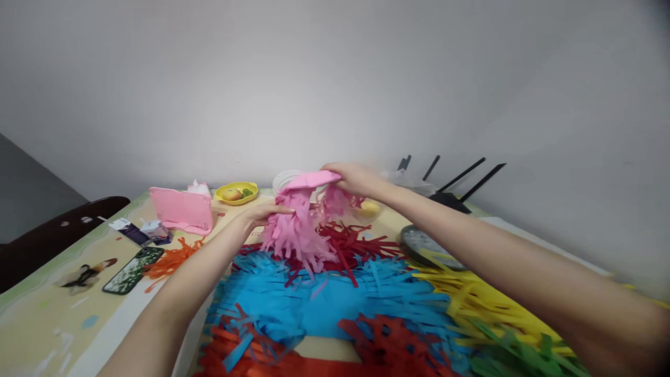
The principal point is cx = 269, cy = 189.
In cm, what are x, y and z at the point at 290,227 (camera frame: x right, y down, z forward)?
(3.9, 9.2, 30.7)

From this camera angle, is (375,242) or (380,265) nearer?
(380,265)

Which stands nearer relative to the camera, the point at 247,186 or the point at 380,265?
the point at 380,265

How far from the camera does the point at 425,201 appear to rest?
0.774ft

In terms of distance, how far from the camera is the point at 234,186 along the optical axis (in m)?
0.813

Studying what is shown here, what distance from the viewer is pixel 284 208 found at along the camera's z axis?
0.315 metres

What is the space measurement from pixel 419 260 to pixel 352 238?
171 millimetres

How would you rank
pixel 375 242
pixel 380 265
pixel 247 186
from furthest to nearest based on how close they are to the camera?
1. pixel 247 186
2. pixel 375 242
3. pixel 380 265

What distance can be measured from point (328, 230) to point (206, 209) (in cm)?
40.1

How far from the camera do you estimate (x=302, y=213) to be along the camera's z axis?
0.299 m

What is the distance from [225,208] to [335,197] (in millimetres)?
470

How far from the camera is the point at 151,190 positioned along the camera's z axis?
0.583 meters

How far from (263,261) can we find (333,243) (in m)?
0.207

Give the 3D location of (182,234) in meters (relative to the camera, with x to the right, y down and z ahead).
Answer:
(-0.305, 0.210, 0.587)

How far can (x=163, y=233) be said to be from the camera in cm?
52.8

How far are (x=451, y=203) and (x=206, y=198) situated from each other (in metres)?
0.950

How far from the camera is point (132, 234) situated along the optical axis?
497 mm

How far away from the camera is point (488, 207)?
642 millimetres

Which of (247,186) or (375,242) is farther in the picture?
(247,186)

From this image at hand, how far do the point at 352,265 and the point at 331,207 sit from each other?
209 mm

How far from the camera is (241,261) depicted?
0.456 meters

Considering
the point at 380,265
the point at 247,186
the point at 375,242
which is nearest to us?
the point at 380,265

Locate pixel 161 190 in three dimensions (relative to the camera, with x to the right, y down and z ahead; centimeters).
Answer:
(-36.7, 0.4, 57.0)
